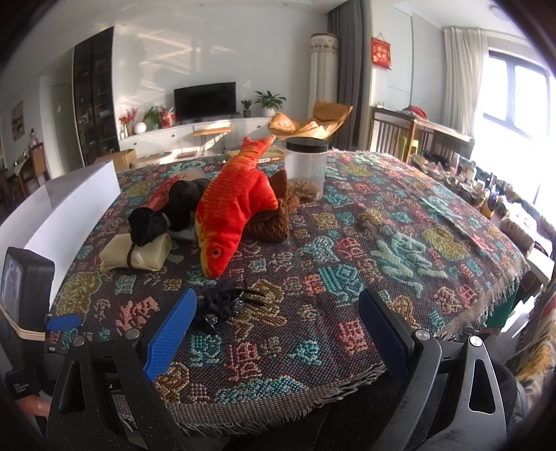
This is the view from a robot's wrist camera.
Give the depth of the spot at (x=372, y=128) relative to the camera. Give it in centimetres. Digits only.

219.0

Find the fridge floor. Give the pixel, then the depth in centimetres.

Not visible.

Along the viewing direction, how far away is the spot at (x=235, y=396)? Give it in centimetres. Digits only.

14.4

